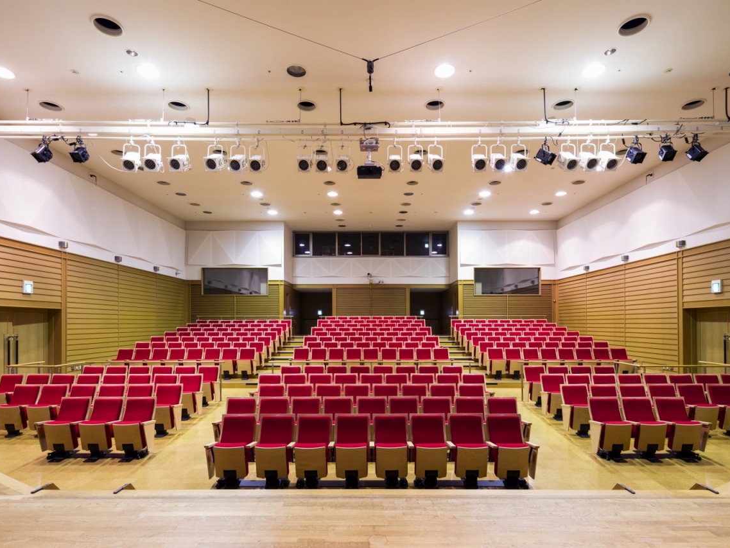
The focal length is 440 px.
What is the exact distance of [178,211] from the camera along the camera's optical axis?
559 inches

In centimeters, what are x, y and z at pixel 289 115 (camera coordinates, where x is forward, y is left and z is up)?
(748, 128, 270)

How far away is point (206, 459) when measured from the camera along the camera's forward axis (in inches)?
183

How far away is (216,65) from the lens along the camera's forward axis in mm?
5964

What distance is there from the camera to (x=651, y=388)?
5683 millimetres

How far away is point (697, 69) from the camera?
5886 mm

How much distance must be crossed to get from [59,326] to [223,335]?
4010 millimetres

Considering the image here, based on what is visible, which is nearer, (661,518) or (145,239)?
(661,518)

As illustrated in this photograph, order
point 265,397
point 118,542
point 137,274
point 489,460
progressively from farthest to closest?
1. point 137,274
2. point 265,397
3. point 489,460
4. point 118,542

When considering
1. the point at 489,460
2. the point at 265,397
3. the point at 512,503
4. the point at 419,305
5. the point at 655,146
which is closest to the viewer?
the point at 512,503

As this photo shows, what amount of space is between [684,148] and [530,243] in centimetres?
695

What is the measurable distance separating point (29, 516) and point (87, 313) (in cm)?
814

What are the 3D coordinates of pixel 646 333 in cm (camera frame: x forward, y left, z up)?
(1003, -653, -137)

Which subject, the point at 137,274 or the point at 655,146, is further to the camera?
the point at 137,274

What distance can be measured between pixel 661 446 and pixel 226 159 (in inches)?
272

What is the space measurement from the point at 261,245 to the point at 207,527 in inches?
522

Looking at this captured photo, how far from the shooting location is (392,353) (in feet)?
29.1

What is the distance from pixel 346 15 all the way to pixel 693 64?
4.69 metres

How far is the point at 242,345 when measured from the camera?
10.6 m

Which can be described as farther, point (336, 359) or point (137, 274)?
point (137, 274)

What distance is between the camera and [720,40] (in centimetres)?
526

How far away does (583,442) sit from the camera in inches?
214

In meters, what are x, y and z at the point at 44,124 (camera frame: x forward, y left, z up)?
(6.76, 4.86, 2.26)
